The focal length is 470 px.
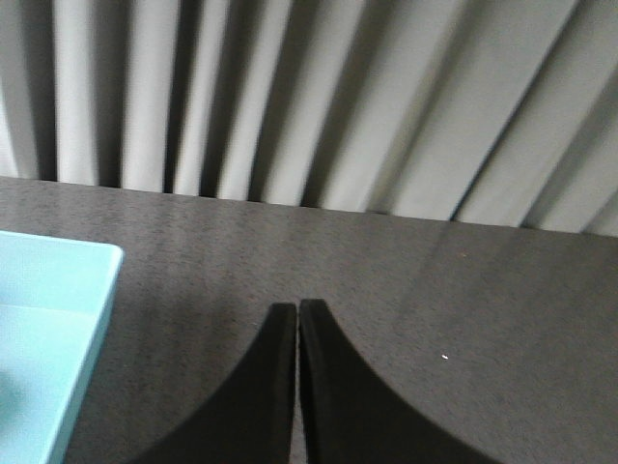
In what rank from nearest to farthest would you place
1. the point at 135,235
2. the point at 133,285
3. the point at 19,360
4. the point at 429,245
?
the point at 19,360, the point at 133,285, the point at 135,235, the point at 429,245

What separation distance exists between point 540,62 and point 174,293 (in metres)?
0.606

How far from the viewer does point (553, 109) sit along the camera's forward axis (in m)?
0.737

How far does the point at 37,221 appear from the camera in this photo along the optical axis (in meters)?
0.646

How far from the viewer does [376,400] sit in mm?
72

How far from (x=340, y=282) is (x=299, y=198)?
181 mm

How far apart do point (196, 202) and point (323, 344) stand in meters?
0.707

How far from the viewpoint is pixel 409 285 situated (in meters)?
0.730

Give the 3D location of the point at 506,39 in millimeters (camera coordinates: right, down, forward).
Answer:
(275, -240, 668)

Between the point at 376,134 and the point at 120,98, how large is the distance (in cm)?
38.6

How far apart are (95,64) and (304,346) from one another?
0.644 metres

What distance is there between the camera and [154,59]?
0.632 metres

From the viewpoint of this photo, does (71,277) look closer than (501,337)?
Yes

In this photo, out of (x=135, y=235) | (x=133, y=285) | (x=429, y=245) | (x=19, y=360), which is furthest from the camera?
(x=429, y=245)

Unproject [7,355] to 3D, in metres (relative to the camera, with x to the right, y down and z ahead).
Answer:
(-0.305, 0.146, 0.481)

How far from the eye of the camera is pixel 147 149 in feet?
2.337

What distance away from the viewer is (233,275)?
0.663 m

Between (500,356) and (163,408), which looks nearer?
(163,408)

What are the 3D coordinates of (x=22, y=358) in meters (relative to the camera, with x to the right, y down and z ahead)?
(-0.290, 0.149, 0.482)

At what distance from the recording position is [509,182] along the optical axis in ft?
2.704

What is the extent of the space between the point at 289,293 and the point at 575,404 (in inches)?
15.44

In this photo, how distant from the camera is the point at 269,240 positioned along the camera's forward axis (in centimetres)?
74.1

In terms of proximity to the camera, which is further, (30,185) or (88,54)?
(30,185)
